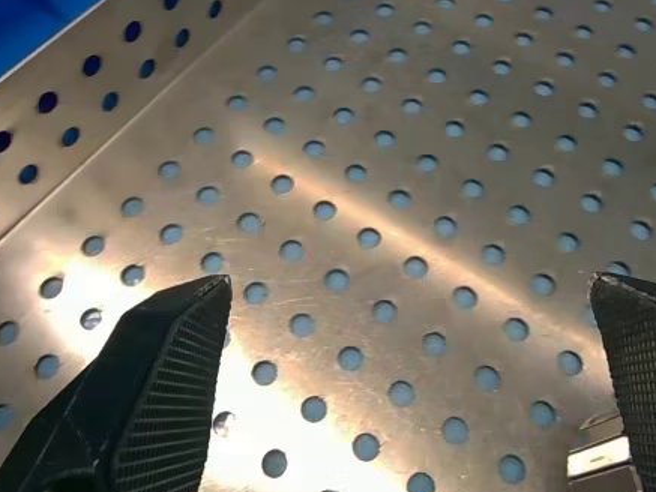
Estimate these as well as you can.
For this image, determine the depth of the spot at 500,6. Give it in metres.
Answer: 0.246
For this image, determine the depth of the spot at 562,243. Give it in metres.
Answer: 0.199
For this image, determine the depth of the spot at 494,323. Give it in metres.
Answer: 0.186
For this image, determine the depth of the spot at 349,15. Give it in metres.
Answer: 0.239
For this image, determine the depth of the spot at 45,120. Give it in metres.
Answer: 0.176
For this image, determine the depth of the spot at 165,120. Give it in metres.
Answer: 0.214
